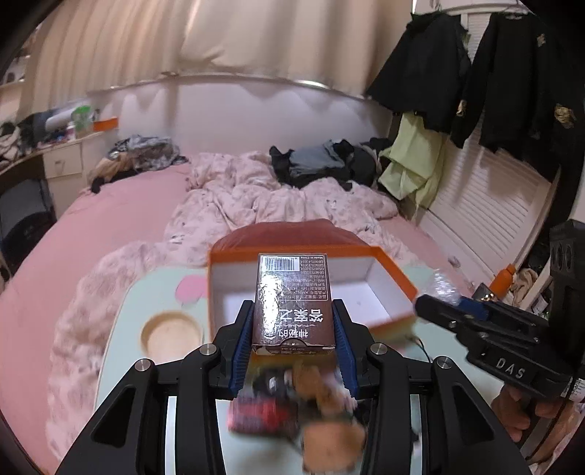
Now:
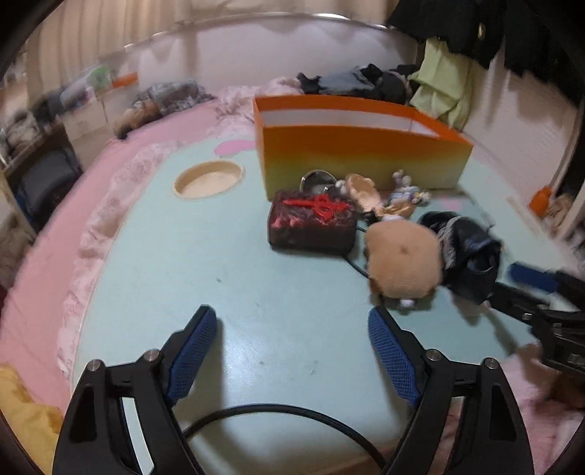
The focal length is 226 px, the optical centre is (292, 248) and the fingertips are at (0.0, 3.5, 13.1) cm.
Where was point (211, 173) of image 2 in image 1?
[174, 321]
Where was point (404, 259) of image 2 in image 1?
[328, 459]
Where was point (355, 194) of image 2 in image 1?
[299, 390]
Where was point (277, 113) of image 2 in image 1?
[229, 268]
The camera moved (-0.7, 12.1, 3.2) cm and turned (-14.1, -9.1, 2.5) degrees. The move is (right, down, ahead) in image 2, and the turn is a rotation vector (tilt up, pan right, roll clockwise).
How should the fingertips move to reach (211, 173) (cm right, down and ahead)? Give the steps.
Same point in image 1: (174, 321)
Lens distortion: too large to triangulate
Estimated depth ~ 24.4 cm
Right of the camera ~ -9.5 cm
Down from the camera ~ -8.9 cm
Offset = (right, down, depth) - fingertips = (-9.5, -8.9, 24.4) - (0.0, 3.5, 13.1) = (-9.5, -12.4, 11.3) cm
Between the fingers? no
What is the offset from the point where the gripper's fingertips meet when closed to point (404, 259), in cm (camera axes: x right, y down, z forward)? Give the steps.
Same point in image 1: (328, 459)
Lens distortion: too large to triangulate
Estimated depth ~ 11.4 cm
Right of the camera ~ 6.2 cm
Down from the camera ~ 0.6 cm
Offset = (right, down, depth) - fingertips = (6.2, 0.6, 11.4) - (0.0, 3.5, 13.1) = (6.2, -2.9, -1.7) cm
Between the fingers? no
